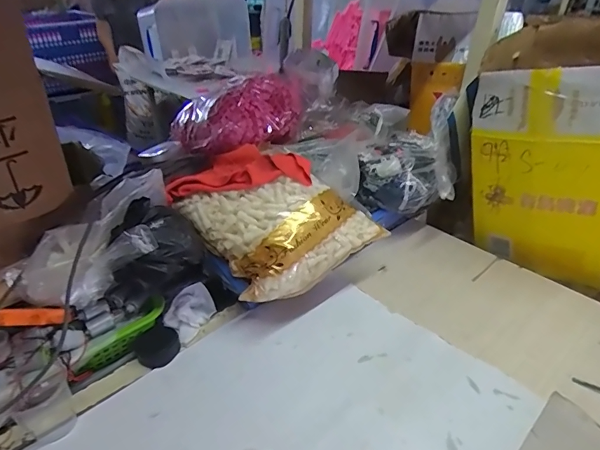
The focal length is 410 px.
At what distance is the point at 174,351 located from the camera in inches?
21.68

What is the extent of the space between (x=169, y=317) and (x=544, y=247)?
654 millimetres

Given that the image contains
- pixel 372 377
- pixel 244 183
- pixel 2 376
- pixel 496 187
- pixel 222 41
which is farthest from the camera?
pixel 222 41

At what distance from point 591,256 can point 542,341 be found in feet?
0.679

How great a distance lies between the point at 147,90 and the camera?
6.300 feet

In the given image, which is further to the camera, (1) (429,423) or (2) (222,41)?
(2) (222,41)

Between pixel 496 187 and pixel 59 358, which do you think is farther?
pixel 496 187

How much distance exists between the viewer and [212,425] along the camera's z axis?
476 millimetres

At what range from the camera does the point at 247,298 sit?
0.578 meters

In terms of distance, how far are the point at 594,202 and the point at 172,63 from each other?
5.682 feet

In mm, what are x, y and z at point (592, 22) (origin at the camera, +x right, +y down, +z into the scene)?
(521, -361, 731)

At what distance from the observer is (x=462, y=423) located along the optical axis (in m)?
0.489

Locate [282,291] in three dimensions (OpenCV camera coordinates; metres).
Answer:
(-0.024, 0.092, 0.567)

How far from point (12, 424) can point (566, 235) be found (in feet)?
2.755

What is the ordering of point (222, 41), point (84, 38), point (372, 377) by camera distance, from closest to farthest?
point (372, 377)
point (84, 38)
point (222, 41)

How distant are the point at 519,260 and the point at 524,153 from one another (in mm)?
223

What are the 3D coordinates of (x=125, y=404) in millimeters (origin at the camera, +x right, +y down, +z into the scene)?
(-211, 216, 495)

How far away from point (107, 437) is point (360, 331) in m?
0.351

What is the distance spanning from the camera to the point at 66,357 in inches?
19.07

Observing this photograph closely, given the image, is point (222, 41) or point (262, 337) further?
point (222, 41)

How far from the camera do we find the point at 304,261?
56.6cm

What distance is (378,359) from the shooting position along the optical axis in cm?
57.3

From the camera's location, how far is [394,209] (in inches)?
29.74
